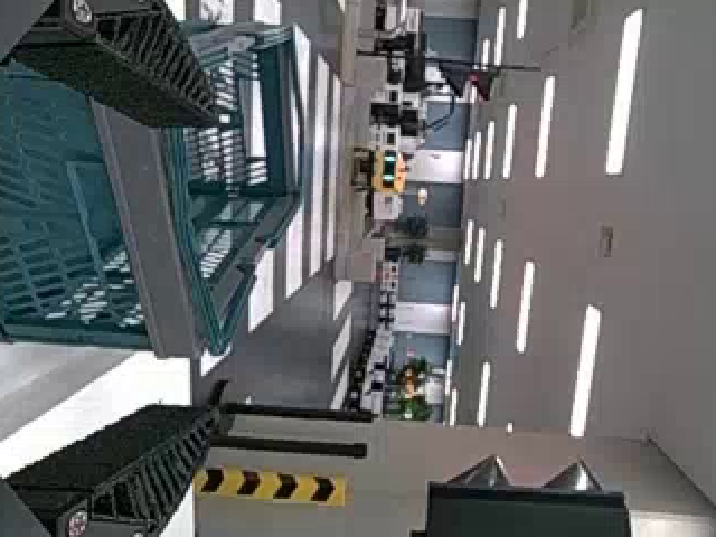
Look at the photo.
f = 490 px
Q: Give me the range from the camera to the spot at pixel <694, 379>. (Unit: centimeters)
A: It's about 257.0 centimeters away.
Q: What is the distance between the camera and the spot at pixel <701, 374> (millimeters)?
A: I'd say 2512 millimeters.
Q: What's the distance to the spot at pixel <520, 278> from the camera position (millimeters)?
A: I'd estimate 6814 millimeters.
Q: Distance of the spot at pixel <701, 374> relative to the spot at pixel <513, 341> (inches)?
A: Estimated: 178.0 inches.
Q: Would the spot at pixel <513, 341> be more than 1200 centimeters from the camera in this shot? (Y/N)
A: N
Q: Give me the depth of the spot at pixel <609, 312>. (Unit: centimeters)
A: About 375.4 centimeters from the camera.
